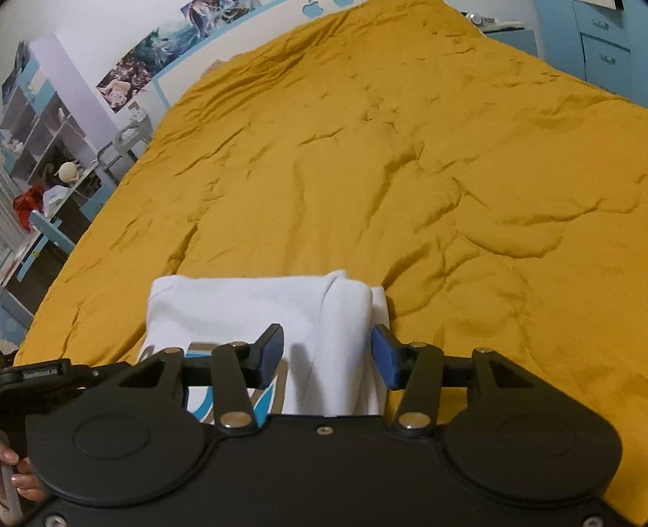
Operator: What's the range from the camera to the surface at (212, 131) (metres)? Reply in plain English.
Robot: In camera coordinates, the surface at (212, 131) has a depth of 1.002 metres.
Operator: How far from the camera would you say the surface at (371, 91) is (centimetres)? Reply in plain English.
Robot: Looking through the camera, the surface at (371, 91) is about 53.7 centimetres away.
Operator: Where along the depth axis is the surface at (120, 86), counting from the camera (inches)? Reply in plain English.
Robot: The surface at (120, 86) is at a depth of 54.4 inches.
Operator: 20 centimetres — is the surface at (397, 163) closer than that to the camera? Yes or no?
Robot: No.
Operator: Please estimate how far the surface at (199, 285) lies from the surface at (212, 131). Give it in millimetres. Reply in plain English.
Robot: The distance separating the surface at (199, 285) and the surface at (212, 131) is roughly 975 millimetres.
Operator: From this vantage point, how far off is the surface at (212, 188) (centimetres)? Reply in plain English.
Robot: The distance from the camera to the surface at (212, 188) is 53.8 centimetres.
